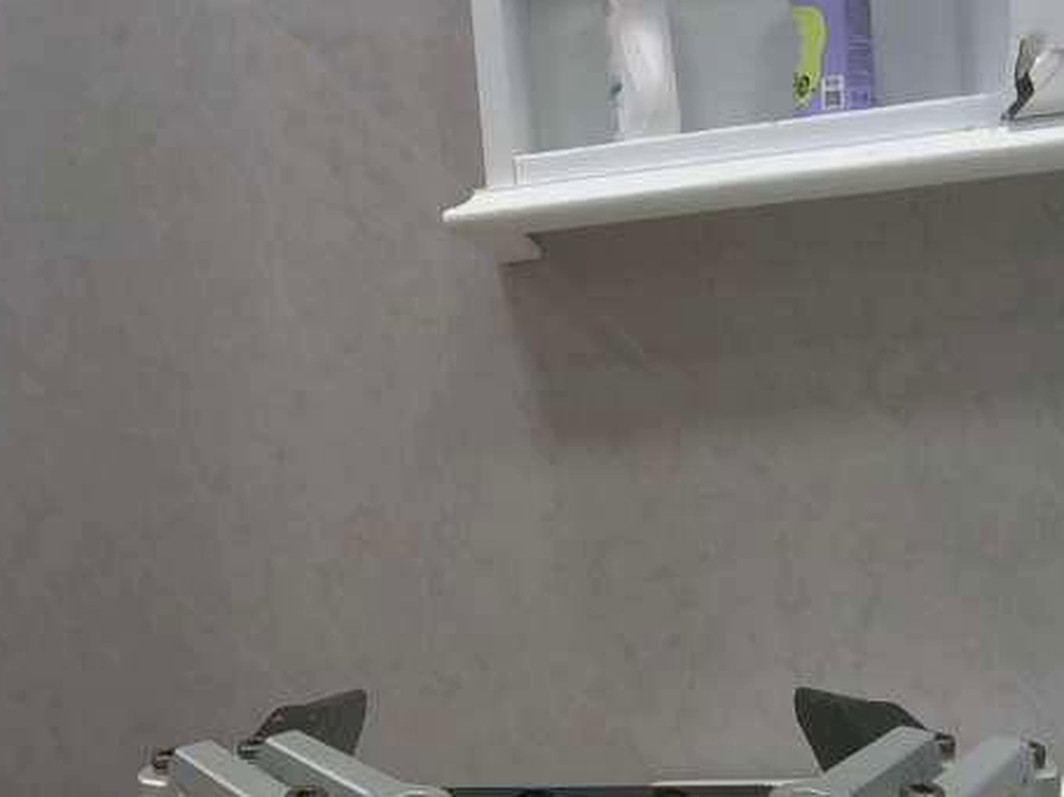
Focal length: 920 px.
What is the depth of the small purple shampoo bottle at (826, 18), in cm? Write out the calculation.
Actual size ~ 4.1 cm
Edges: (797, 20), (871, 17)
Size in pixels = sqrt((871 - 797)**2 + (20 - 17)**2) = 74 px
Distance = focal length * actual size / size in pixels = 920 * 4.1 / 74 = 51.0 cm
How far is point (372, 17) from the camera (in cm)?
62.5
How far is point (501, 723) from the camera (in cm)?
66.0
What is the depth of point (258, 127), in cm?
64.8
